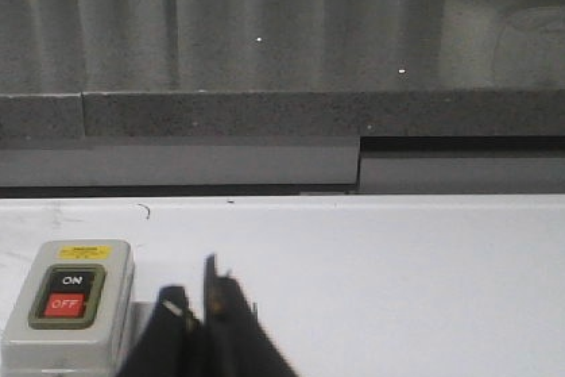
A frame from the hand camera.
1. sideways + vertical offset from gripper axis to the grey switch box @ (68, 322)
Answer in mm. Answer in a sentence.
To center the grey switch box @ (68, 322) on the tool axis, the gripper moves 64 millimetres to the left and 122 millimetres down.
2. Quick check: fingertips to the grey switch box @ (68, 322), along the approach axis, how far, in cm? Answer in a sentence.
For the fingertips to be even with the grey switch box @ (68, 322), the arm must advance 17.8 centimetres.
